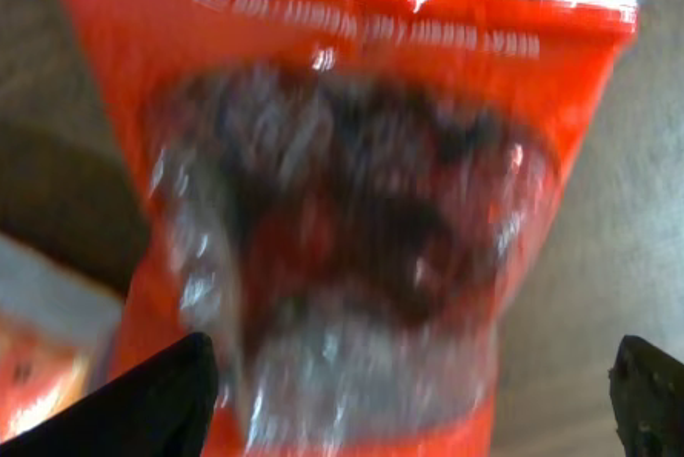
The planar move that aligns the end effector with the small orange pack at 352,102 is 1.1 cm to the left and 4.5 cm up.
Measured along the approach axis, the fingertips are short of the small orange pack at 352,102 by 2.1 cm.
